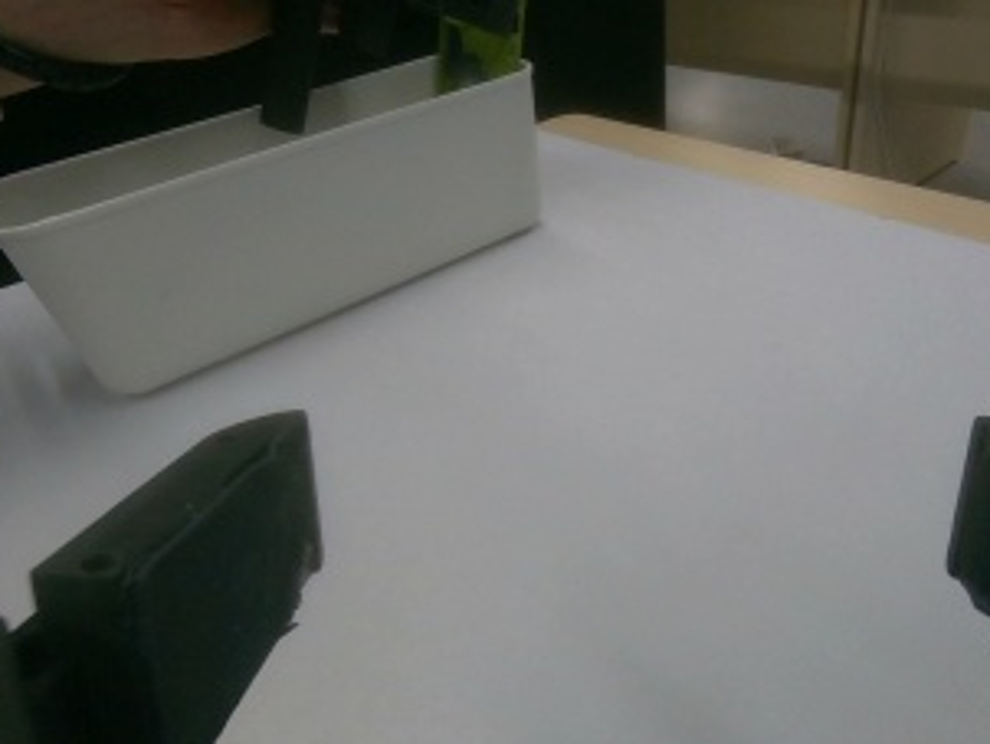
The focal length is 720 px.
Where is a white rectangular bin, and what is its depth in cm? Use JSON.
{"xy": [191, 237], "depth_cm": 32.2}
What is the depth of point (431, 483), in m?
0.276
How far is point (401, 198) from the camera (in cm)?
37.5
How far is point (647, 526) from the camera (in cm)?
24.7
